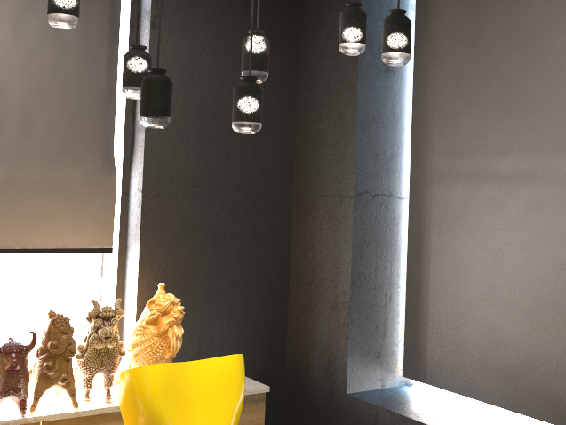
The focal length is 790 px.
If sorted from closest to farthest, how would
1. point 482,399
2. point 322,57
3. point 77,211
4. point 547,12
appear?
point 547,12 → point 482,399 → point 77,211 → point 322,57

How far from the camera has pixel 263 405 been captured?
4925mm

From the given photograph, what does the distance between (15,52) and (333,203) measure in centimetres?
213

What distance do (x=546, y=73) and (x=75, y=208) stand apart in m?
2.86

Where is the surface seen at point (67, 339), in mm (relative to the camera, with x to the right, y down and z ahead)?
(-1117, 652, 4171)

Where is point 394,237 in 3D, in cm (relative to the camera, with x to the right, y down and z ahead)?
(72, 16, 507)

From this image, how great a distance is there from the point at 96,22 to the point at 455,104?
2.28 m

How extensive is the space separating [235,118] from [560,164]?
6.23 ft

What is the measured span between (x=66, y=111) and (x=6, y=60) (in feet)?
1.47

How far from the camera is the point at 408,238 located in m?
5.08

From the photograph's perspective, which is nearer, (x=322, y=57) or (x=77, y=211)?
(x=77, y=211)

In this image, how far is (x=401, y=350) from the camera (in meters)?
5.14

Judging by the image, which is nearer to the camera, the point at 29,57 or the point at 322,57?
the point at 29,57

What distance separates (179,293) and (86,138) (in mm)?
1125

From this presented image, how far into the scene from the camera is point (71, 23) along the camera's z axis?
30.5 meters

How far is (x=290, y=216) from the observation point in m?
5.44

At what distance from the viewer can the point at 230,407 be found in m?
3.97

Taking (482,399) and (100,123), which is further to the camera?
(100,123)

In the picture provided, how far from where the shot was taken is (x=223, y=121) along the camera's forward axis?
5127 millimetres

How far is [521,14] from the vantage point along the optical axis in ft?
14.1

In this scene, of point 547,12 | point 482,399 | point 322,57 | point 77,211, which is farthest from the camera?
point 322,57

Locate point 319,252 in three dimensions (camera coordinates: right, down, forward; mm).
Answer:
(239, 263, 5172)

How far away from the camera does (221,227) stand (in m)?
5.16
